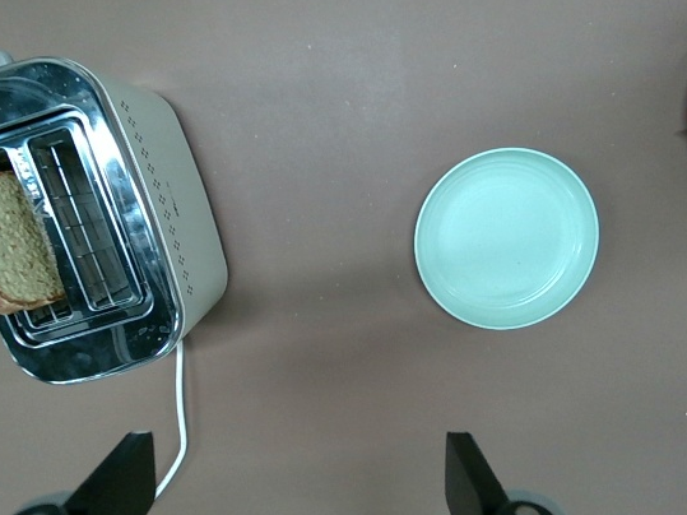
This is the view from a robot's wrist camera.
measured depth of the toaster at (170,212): 41.4 cm
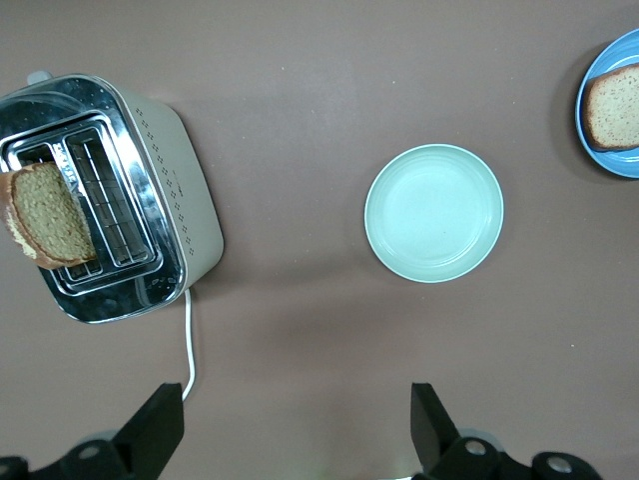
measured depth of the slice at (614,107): 52.4 cm
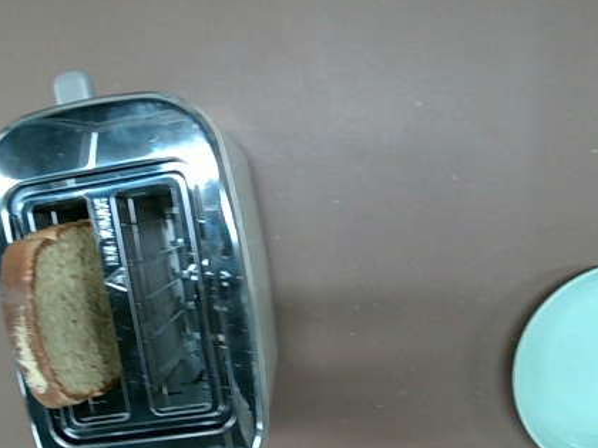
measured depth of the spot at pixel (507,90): 50.3 cm
